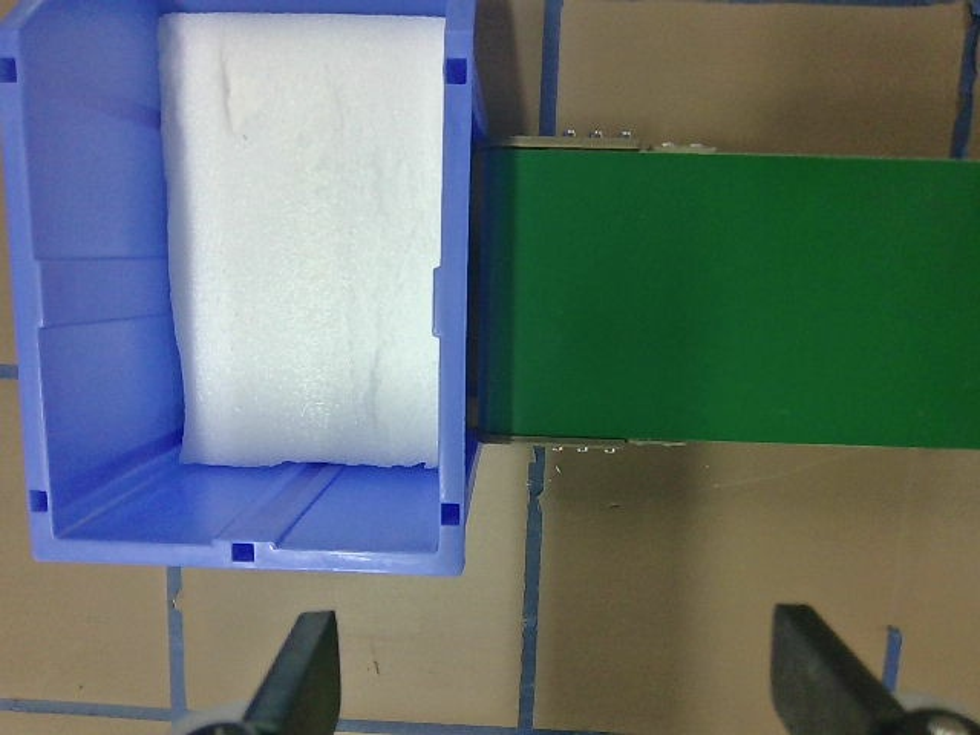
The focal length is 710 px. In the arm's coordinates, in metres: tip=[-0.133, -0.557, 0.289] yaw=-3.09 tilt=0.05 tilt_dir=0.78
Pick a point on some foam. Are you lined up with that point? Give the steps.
Foam: pixel (303, 118)
Spot straight below the gripper: (533, 422)
Offset right in the picture ≈ -0.127 m
Offset up in the picture ≈ 0.165 m
Picture right, in the arm's axes = (cos(yaw), sin(yaw)) = (cos(-3.09), sin(-3.09)) = (-0.999, -0.052)
Picture up, in the arm's axes = (-sin(yaw), cos(yaw)) = (0.052, -0.999)
Move = offset right × picture right + offset up × picture up = -0.127 × (-0.999, -0.052) + 0.165 × (0.052, -0.999) = (0.135, -0.158) m
Target = tip + move = (-0.133, -0.557) + (0.135, -0.158) = (0.002, -0.715) m
Distance to move = √(0.135² + (-0.158)²) = 0.208 m
Lined up (within 0.02 m)? 0.208 ≥ 0.02, so no
